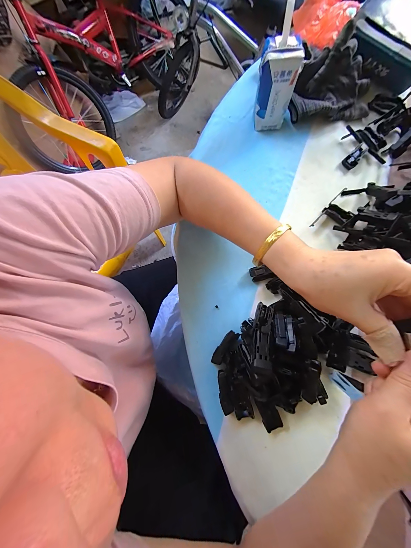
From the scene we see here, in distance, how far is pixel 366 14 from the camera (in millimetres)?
345

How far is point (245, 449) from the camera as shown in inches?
9.90

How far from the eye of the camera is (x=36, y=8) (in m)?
1.254

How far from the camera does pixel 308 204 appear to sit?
0.322 m

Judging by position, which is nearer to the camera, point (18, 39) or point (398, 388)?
point (398, 388)

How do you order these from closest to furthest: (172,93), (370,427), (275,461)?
(370,427) → (275,461) → (172,93)

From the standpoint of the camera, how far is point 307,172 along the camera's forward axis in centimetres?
33.9

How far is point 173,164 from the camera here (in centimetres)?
26.8

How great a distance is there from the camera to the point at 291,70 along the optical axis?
27.7 centimetres

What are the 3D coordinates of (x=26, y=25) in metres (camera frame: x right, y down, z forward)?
(-0.848, -1.183, 1.000)

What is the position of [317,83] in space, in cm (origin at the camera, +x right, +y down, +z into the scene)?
(18.6, -31.5, 34.8)

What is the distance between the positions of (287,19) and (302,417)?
477mm

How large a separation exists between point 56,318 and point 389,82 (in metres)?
0.611

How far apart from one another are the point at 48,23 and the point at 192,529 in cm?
190.0

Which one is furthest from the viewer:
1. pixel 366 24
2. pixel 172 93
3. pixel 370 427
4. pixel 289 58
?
pixel 172 93

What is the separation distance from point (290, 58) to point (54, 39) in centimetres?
154.4

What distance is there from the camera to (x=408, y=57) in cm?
33.3

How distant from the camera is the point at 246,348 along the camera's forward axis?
241mm

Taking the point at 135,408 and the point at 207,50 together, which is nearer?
the point at 135,408

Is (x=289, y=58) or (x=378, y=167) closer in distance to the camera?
(x=289, y=58)

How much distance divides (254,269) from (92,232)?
199mm

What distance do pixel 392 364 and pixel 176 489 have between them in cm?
29.9

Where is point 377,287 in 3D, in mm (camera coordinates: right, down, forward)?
(129, 10, 158)
